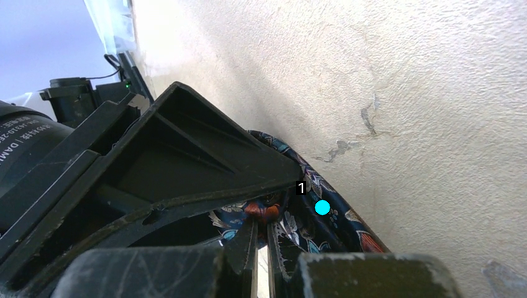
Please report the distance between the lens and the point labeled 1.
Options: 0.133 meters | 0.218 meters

0.133 meters

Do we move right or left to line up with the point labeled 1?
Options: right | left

right

